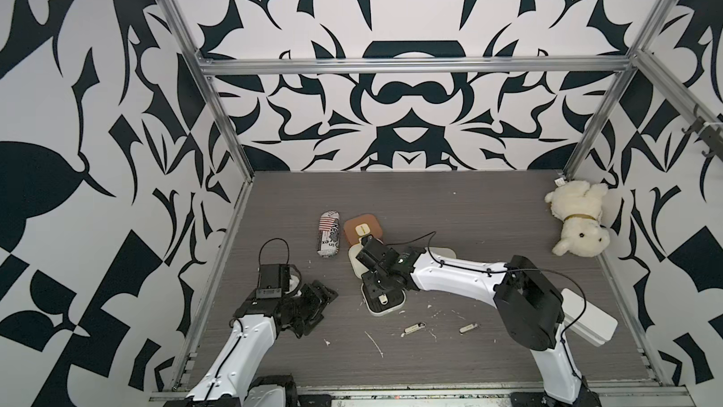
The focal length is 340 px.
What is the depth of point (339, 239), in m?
1.04
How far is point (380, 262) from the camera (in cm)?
71.0
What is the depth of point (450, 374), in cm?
81.1
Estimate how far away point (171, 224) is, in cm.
86.7
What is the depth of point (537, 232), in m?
1.06
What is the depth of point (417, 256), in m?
0.67
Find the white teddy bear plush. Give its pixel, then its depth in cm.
(574, 203), 104.1 cm
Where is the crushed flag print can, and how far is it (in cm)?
(329, 229), 103.0 cm
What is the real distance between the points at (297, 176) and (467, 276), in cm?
87.6
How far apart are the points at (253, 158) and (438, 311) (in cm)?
84.2
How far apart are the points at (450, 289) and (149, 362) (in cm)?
71.3
